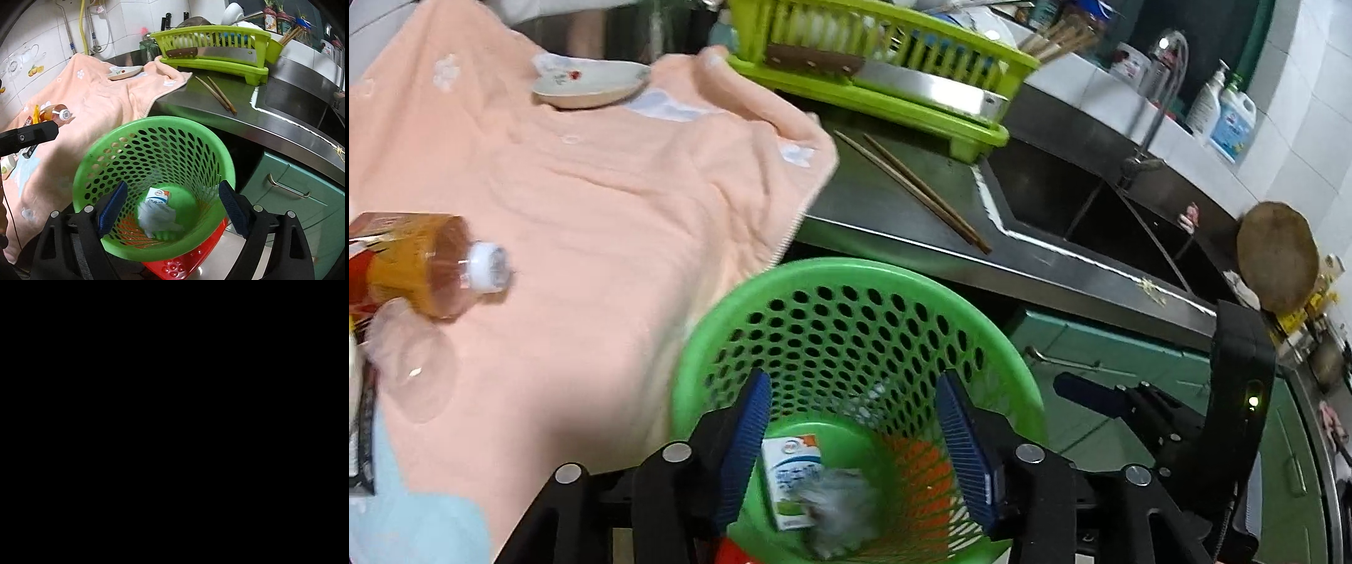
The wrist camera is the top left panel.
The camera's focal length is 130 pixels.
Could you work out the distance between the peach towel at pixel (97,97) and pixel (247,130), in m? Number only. 0.438
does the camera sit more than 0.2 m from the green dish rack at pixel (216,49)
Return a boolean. true
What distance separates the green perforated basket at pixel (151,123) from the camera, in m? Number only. 0.290
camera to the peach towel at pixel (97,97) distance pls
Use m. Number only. 0.371
